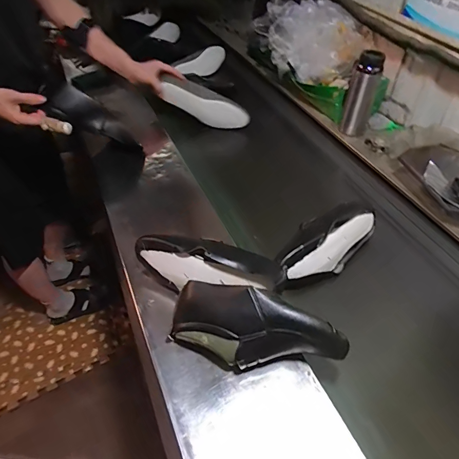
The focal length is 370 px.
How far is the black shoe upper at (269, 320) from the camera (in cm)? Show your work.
Edge pixels: (172, 318), (348, 344)
Actual size ≈ 27.2 cm
Size in the image = √((348 - 172)² + (344 - 318)²) = 178 px
Distance = focal length · actual size / size in the image = 370 · 27.2 / 178 = 56.5 cm
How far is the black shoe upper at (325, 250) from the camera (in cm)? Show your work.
Edge pixels: (279, 265), (375, 217)
Actual size ≈ 22.1 cm
Size in the image = √((375 - 279)² + (265 - 217)²) = 107 px
Distance = focal length · actual size / size in the image = 370 · 22.1 / 107 = 76.4 cm
